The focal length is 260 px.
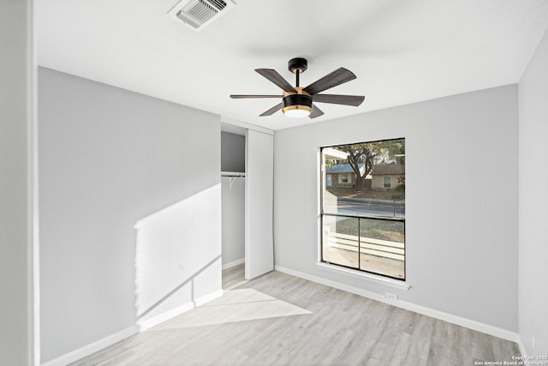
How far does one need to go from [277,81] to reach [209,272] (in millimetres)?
2617

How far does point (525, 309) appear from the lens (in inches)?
87.3

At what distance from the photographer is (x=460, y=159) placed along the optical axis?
2.77 metres

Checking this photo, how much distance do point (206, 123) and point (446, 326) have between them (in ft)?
12.0

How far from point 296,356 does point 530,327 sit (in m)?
1.91

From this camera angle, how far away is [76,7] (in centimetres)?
144

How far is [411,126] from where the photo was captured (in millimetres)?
3107

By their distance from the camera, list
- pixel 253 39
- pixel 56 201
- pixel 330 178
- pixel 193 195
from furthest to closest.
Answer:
pixel 330 178 > pixel 193 195 > pixel 56 201 > pixel 253 39

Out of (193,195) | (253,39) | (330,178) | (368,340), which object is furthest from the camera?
(330,178)

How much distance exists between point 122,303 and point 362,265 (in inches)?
116

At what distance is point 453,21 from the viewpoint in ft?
5.16

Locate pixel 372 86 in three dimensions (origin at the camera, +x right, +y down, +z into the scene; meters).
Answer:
(0.98, -0.96, 2.56)

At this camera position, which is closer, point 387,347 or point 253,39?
point 253,39

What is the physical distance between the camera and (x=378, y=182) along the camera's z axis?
3461mm

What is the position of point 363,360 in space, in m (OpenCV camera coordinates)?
(0.79, 1.56, 2.27)

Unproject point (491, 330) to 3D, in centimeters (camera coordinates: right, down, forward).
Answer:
(219, 149, 259)

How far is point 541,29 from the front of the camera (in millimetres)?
1636

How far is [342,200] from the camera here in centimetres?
385

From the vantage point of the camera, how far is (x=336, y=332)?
8.80 feet

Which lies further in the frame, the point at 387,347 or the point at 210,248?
the point at 210,248

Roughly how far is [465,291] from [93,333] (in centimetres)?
372

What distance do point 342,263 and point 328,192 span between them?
1.09m

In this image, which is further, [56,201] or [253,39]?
[56,201]
